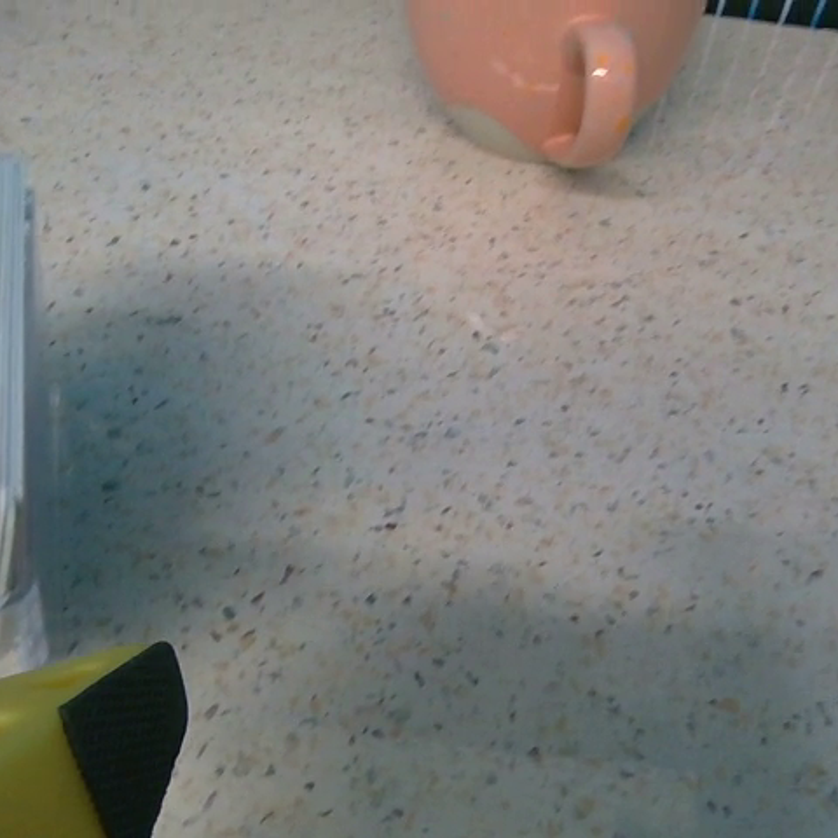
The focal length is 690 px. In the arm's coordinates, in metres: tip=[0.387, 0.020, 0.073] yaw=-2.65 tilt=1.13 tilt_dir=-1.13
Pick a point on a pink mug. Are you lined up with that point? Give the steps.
Pink mug: at (556, 70)
Spot straight below the gripper: (486, 780)
Offset right in the picture ≈ 0.016 m
Offset up in the picture ≈ 0.202 m
Picture right, in the arm's axes = (cos(yaw), sin(yaw)) = (cos(-2.65), sin(-2.65)) = (-0.882, -0.472)
Picture up, in the arm's axes = (-sin(yaw), cos(yaw)) = (0.472, -0.882)
Move = offset right × picture right + offset up × picture up = 0.016 × (-0.882, -0.472) + 0.202 × (0.472, -0.882) = (0.081, -0.186) m
Target = tip + move = (0.387, 0.020) + (0.081, -0.186) = (0.468, -0.166) m
Length of the move = √(0.081² + (-0.186)²) = 0.203 m
Lined up (within 0.02 m)? 0.203 ≥ 0.02, so no
